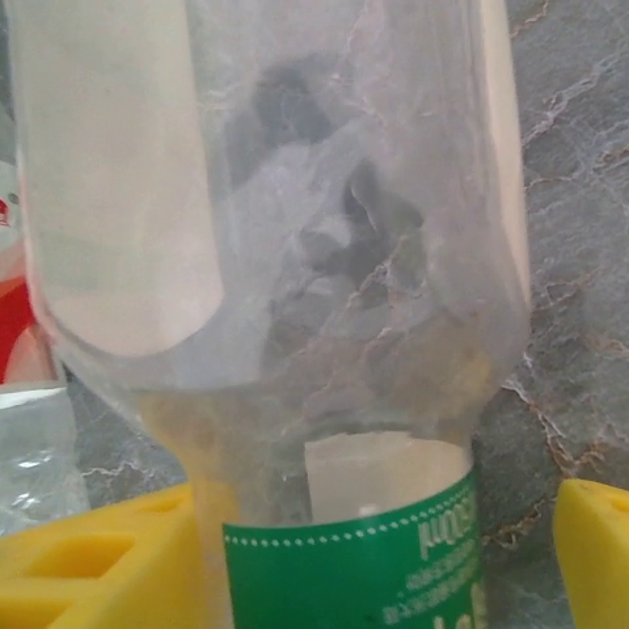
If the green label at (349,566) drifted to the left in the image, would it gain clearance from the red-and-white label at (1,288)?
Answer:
no
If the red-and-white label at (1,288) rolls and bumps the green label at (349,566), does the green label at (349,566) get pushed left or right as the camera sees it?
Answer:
right
